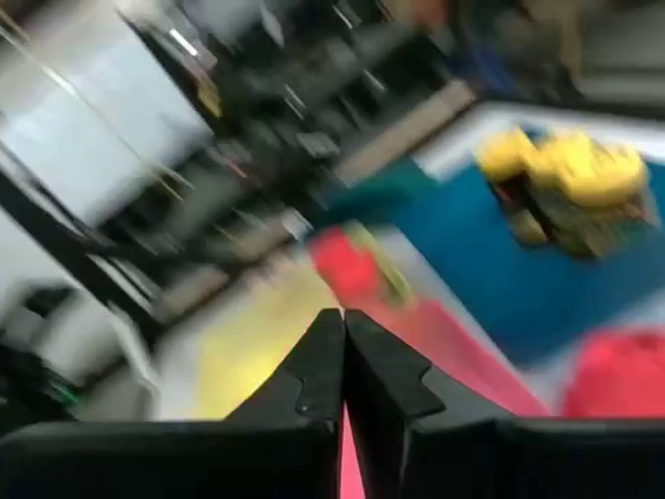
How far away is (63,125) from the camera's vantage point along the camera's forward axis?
252.3 cm

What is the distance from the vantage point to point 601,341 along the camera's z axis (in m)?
0.296

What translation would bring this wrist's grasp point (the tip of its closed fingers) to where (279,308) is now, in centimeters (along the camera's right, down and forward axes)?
(-7.1, 5.6, 46.1)

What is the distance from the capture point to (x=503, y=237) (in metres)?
0.490

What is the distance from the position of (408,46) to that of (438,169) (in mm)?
1662

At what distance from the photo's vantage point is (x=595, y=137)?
1.779 ft

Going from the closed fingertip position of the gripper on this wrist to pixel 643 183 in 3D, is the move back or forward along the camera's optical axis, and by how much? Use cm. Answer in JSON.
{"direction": "forward", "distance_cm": 20.4}

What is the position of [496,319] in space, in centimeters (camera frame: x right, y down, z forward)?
(14.3, 6.2, 40.9)

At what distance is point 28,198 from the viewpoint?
2.141 ft

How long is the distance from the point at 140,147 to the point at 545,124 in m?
2.533

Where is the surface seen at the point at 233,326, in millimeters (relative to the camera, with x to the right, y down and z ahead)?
(-129, 100, 580)

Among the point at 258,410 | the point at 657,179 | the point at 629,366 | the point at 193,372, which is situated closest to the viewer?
the point at 258,410

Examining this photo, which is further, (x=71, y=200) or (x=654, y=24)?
(x=71, y=200)

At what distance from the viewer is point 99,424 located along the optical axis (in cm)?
3.5

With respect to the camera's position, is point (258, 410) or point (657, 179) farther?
point (657, 179)

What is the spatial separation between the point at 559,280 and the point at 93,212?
286.7 cm

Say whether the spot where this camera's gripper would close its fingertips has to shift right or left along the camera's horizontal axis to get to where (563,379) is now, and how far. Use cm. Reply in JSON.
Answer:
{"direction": "right", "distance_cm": 16.3}

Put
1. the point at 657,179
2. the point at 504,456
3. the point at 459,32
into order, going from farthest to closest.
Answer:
the point at 459,32 → the point at 657,179 → the point at 504,456

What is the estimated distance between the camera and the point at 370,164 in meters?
0.886

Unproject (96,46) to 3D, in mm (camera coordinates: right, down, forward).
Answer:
(-1329, -1142, 2438)

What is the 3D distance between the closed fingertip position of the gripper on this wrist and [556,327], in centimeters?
28.6

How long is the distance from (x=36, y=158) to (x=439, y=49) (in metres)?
2.320

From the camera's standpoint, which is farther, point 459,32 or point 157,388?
point 459,32

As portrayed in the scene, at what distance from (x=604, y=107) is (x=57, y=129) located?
280.0 cm

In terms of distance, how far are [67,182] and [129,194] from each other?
1.219ft

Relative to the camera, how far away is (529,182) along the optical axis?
39.5cm

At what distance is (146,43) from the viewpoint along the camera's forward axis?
246.8 cm
